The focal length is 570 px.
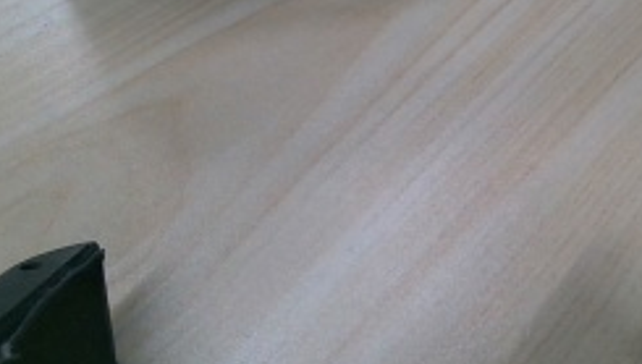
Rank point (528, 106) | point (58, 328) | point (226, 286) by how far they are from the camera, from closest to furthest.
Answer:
1. point (58, 328)
2. point (226, 286)
3. point (528, 106)

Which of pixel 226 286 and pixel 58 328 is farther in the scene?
pixel 226 286

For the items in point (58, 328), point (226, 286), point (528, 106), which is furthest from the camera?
point (528, 106)

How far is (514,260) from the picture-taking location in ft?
0.34

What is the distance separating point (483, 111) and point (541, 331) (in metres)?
0.05

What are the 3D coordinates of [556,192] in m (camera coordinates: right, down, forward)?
(0.047, 0.002, 0.112)

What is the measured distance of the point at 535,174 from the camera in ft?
0.38

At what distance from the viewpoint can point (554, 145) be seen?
0.12 metres

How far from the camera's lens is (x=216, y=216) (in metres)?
0.11

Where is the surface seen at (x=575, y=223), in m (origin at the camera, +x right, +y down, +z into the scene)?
(0.049, 0.008, 0.109)

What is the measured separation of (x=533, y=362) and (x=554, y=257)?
2.1 centimetres

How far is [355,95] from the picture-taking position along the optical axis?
125mm

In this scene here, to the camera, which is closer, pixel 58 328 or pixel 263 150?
pixel 58 328

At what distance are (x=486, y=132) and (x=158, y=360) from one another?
78 mm

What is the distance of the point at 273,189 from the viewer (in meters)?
0.11

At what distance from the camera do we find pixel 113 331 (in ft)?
0.32

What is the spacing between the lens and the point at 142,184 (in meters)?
0.11

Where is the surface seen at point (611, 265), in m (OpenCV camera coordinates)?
(0.054, 0.016, 0.104)

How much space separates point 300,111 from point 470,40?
4.4 cm

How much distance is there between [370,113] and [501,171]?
0.03 meters

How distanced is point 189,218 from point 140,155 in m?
0.02

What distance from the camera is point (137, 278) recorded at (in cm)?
10.2

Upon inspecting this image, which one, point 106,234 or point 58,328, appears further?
point 106,234
